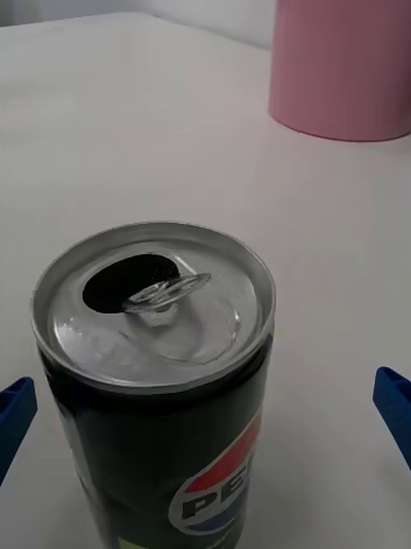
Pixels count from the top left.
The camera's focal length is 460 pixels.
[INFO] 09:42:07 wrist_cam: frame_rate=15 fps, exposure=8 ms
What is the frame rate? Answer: 15 fps
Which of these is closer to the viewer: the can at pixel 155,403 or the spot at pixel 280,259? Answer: the can at pixel 155,403
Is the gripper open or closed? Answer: Open
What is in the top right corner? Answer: A pink cylindrical object
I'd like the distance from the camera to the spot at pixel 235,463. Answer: approx. 4.3 inches
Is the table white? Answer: Yes
